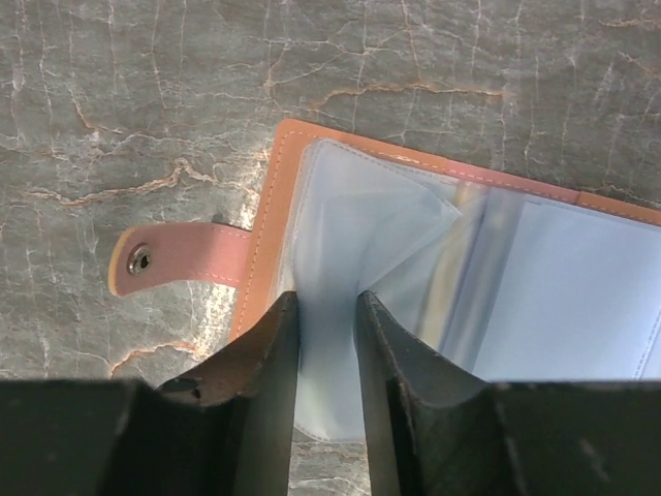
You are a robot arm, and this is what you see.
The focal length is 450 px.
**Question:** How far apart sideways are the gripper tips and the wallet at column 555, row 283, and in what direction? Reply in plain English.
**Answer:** The TCP must translate sideways to align with the wallet at column 555, row 283, by 7.4 cm right.

